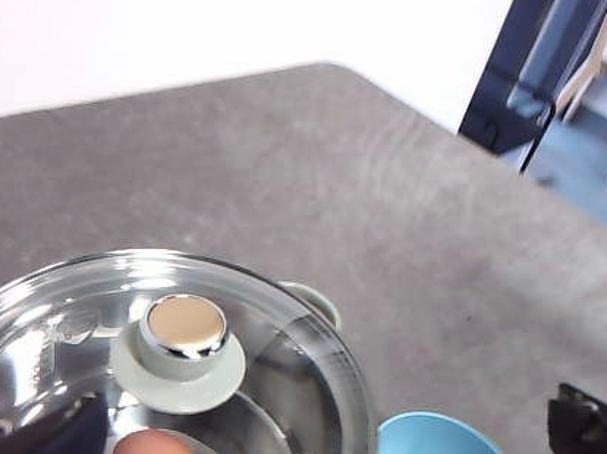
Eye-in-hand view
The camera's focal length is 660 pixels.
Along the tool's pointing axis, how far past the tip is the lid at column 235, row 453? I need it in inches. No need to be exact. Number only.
11
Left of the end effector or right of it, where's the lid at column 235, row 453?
left
